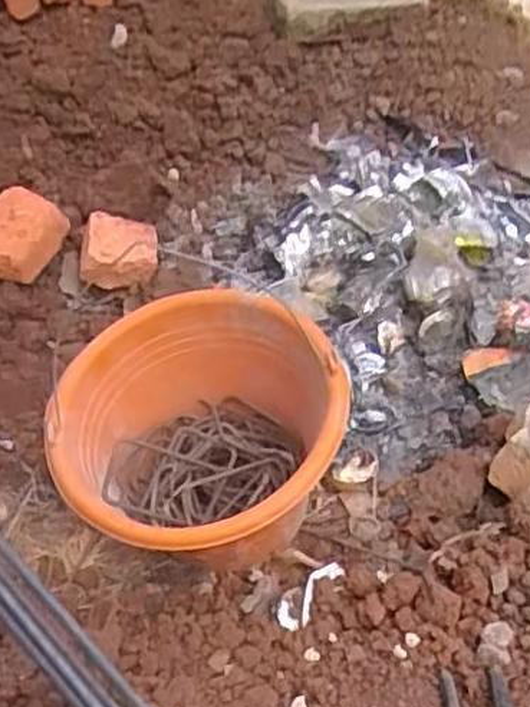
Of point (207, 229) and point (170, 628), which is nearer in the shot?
point (170, 628)

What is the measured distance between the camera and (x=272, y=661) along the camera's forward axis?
0.663 m

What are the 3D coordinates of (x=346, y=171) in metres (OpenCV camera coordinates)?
(0.106, -0.232, 1.097)

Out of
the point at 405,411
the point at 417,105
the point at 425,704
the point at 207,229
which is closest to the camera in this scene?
the point at 425,704

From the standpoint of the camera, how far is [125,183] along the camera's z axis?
3.149 ft

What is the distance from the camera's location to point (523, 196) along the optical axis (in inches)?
41.64

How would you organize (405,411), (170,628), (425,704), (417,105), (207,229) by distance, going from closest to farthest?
(425,704) < (170,628) < (405,411) < (207,229) < (417,105)

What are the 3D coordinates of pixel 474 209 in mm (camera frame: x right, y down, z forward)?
(254, -172, 1018)

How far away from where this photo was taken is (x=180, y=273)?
92.9 cm

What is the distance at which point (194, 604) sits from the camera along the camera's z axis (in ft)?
2.341

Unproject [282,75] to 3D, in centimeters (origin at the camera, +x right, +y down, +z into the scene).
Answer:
(2.3, -36.9, 115.4)

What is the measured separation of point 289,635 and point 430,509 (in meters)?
0.182

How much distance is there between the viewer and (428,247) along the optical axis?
0.930m

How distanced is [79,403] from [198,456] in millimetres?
114

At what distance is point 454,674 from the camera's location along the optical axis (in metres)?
0.625

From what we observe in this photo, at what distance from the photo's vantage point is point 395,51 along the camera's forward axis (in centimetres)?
115.1

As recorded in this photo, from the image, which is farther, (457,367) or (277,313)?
(457,367)

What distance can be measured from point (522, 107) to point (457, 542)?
64.4cm

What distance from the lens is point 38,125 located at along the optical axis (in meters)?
1.040

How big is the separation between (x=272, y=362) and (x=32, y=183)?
1.383 feet

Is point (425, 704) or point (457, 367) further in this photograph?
point (457, 367)

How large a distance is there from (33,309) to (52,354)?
53 millimetres

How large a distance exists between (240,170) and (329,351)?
1.551 ft
